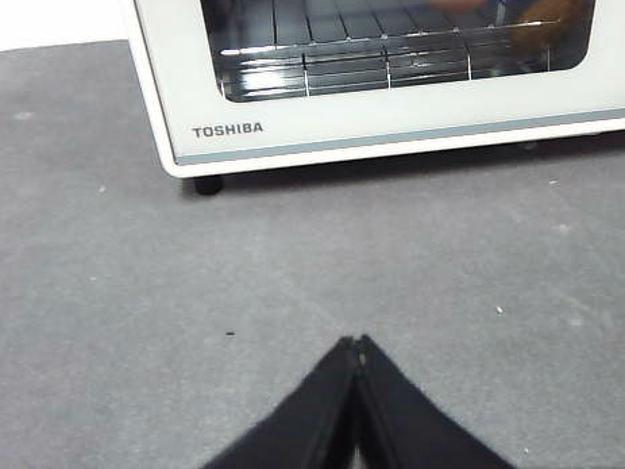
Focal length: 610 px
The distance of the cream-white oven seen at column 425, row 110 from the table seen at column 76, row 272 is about 22.8cm.
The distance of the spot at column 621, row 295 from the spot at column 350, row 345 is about 22.4cm.
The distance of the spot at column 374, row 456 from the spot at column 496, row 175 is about 33.4cm.
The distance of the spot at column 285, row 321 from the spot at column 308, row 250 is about 5.9cm.
